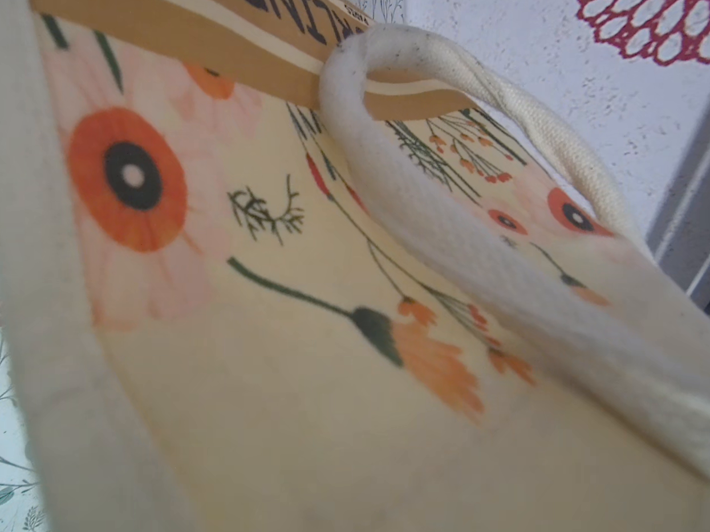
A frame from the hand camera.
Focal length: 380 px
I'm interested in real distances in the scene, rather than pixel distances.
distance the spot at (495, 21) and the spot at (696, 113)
About 23.1 centimeters.
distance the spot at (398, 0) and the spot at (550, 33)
About 18.3 centimeters.
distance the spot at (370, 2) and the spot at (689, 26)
About 31.4 centimeters.
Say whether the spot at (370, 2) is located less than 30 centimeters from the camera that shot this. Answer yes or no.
No.
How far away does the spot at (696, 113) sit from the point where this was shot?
About 51.7 centimeters.
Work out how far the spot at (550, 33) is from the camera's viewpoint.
About 52.6 centimeters.
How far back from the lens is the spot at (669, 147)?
About 54.8 centimeters.
